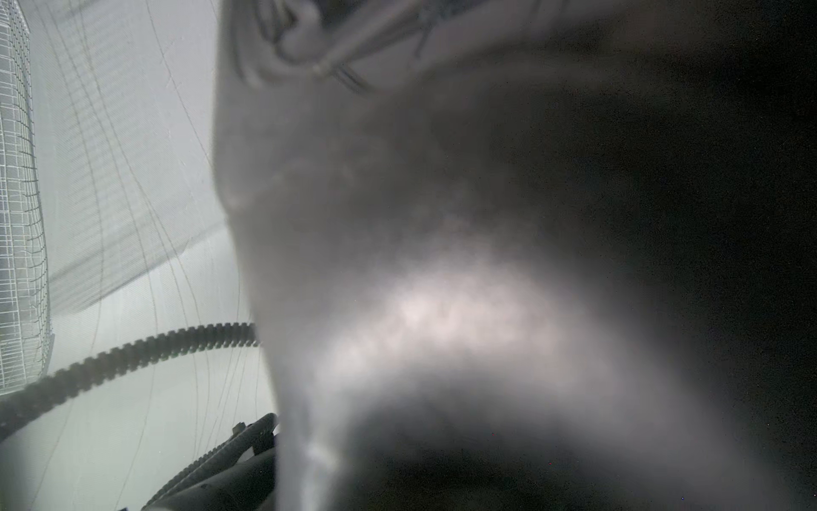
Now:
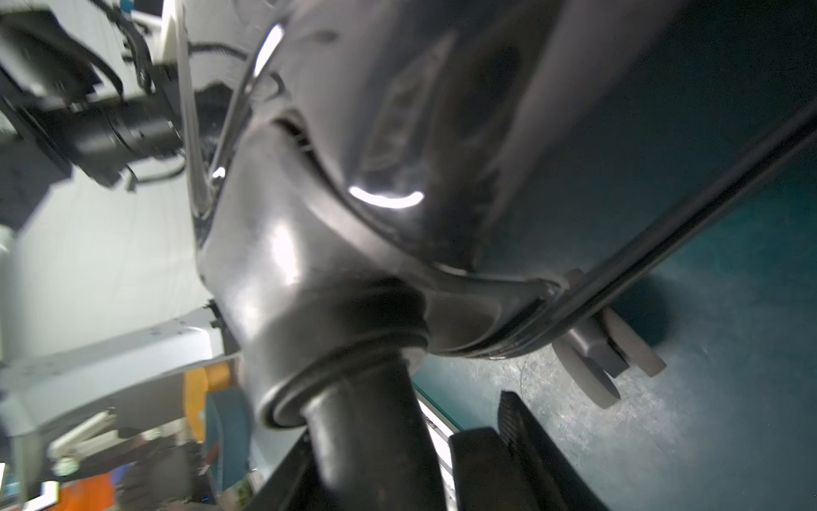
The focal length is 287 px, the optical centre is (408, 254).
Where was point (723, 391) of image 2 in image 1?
out of view
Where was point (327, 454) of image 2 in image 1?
moved
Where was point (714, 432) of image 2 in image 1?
out of view
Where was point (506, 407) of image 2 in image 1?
moved
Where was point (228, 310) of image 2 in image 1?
moved
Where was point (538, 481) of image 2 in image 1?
on the gripper
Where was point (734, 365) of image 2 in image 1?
out of view
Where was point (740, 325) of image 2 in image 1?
out of view
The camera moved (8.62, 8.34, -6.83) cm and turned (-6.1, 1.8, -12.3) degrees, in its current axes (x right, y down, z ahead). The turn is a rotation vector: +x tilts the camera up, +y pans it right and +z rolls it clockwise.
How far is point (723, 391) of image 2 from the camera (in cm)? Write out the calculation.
In image 1: out of view, so can't triangulate
Estimated depth ≈ 19.2 cm
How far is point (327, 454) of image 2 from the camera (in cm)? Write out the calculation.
In image 1: it moved, so can't triangulate
Estimated depth ≈ 6.2 cm
